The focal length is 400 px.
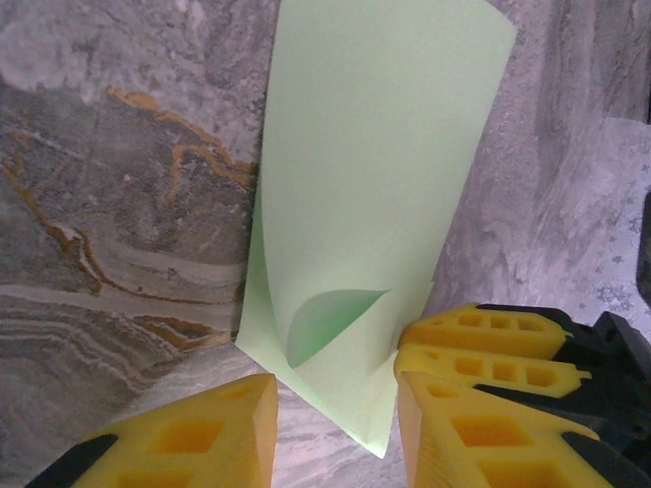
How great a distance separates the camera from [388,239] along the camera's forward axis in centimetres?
13.8

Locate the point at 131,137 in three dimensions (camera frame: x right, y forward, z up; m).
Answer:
(-0.034, 0.068, 0.018)

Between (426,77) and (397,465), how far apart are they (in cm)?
21.5

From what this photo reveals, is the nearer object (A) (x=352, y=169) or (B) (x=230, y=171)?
(B) (x=230, y=171)

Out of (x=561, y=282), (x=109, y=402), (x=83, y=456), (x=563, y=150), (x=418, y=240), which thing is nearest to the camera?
(x=83, y=456)

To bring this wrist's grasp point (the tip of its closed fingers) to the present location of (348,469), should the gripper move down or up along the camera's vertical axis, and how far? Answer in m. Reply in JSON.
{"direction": "down", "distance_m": 0.070}

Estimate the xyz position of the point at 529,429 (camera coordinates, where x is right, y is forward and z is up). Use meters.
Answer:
(0.032, 0.063, -0.030)

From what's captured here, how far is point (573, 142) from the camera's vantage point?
0.845ft

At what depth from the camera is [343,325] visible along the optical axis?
0.448 ft

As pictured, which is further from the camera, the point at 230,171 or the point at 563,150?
the point at 563,150

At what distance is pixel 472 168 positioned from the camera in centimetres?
16.5

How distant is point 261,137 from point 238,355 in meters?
0.06

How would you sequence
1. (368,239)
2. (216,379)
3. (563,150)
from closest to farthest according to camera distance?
(216,379)
(368,239)
(563,150)

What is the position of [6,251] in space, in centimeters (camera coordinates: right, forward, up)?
(-5.0, 6.1, -0.1)

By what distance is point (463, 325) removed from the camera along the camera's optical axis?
0.17 meters

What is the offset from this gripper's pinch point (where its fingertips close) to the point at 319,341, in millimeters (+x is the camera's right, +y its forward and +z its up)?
(-5, 37, 4)

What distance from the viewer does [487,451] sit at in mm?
58

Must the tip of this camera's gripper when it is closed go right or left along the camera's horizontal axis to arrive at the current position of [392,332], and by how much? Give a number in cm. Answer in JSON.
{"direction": "right", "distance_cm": 2.4}

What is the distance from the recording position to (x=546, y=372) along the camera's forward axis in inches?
5.39

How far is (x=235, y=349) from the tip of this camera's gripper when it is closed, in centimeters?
2.9

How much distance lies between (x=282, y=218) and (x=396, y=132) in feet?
0.15

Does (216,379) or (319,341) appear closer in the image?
(216,379)

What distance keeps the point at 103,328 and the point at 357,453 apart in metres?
0.15

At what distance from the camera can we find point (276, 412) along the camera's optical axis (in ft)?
0.29

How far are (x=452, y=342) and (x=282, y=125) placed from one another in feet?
0.39

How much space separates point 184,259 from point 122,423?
32mm

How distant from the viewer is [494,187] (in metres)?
0.19
